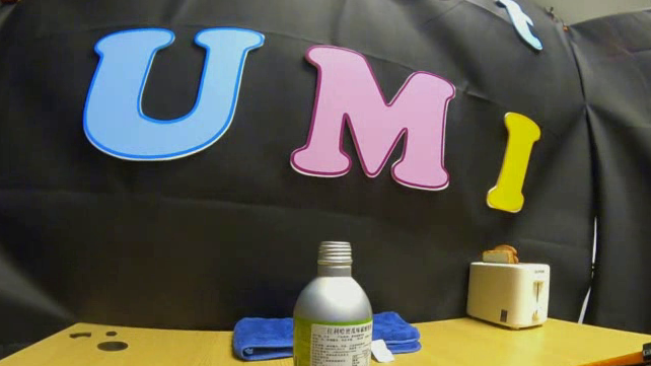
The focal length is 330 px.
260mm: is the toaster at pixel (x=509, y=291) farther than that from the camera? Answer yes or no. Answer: yes
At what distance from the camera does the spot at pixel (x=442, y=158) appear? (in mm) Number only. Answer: 692
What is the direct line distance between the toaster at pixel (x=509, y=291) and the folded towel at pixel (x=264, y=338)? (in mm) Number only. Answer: 539
